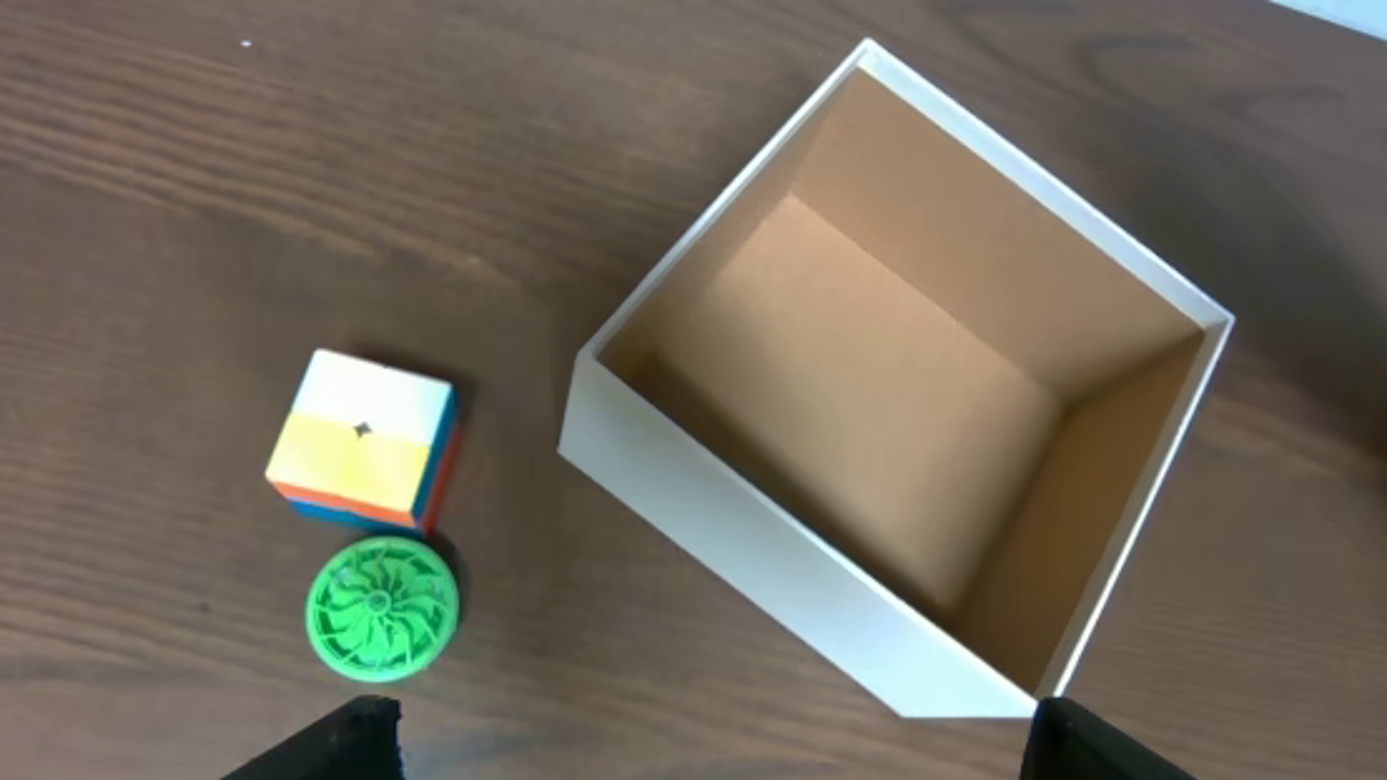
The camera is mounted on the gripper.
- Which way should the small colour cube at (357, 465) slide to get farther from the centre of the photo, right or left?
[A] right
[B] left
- [B] left
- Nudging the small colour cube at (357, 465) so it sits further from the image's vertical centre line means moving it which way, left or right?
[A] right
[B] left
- [B] left
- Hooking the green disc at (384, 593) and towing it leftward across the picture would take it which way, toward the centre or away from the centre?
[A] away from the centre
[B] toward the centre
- [A] away from the centre
